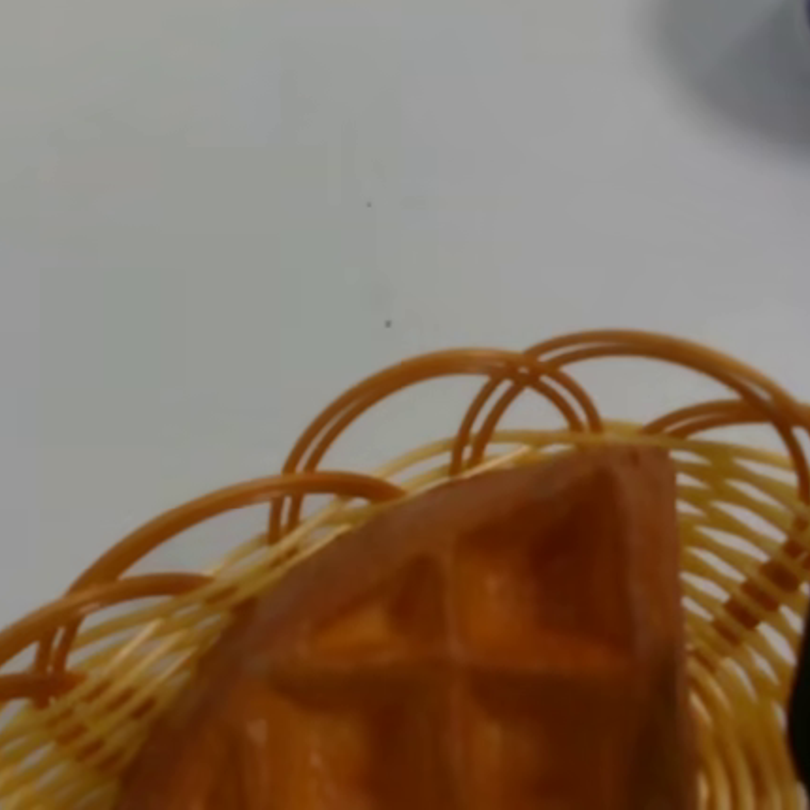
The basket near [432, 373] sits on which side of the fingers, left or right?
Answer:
right
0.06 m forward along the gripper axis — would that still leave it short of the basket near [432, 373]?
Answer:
yes
